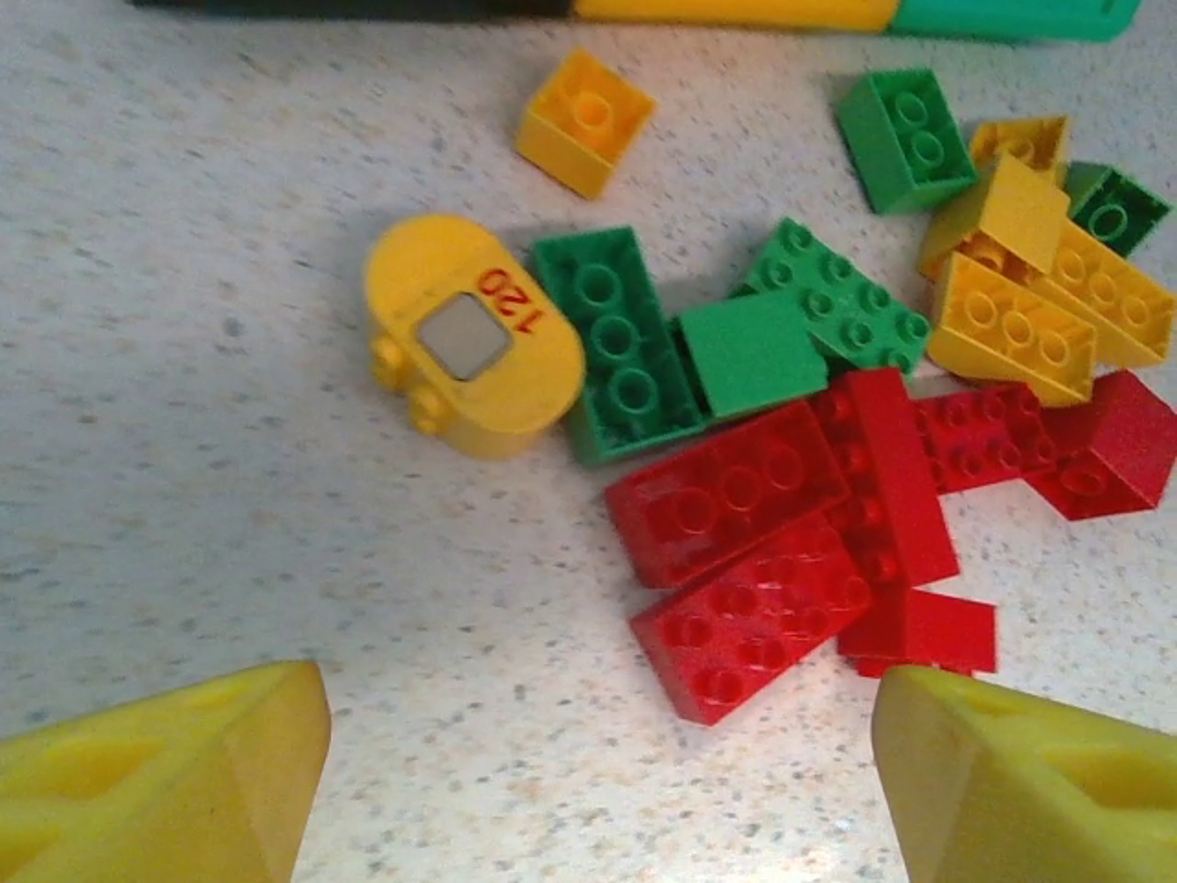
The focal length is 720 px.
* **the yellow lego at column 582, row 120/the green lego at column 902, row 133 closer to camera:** The yellow lego
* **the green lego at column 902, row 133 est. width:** 0.038m
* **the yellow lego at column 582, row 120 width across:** 0.031m
